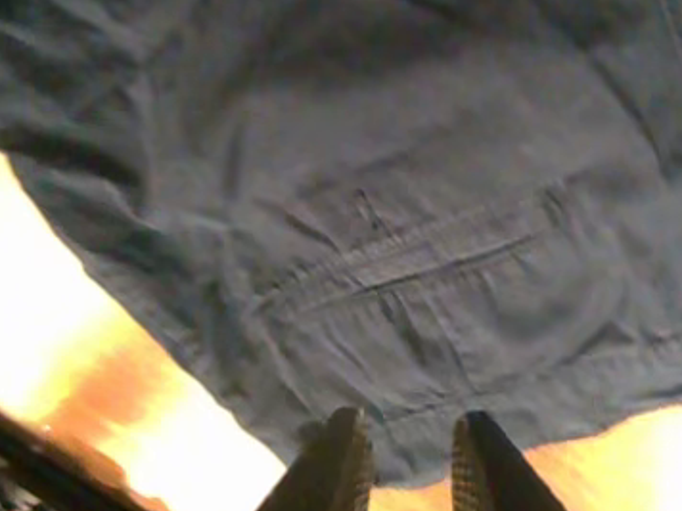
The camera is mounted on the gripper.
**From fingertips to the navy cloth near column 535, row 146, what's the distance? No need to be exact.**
0.15 meters

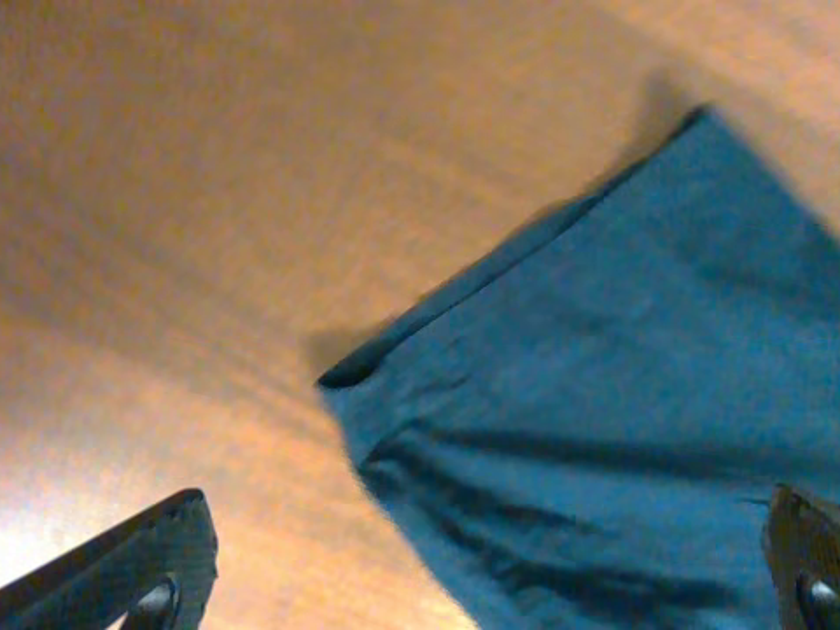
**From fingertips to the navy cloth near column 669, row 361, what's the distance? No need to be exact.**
0.24 meters

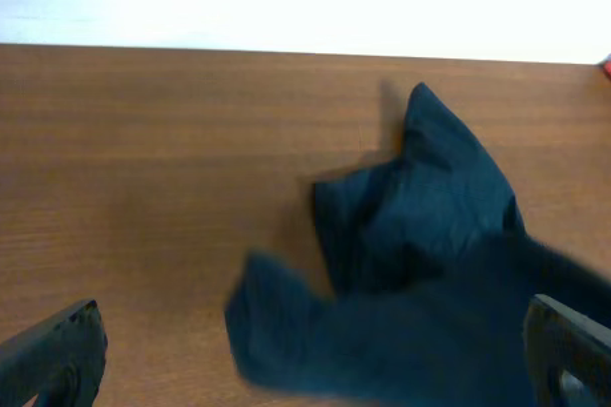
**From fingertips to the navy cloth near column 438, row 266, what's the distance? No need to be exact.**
0.37 meters

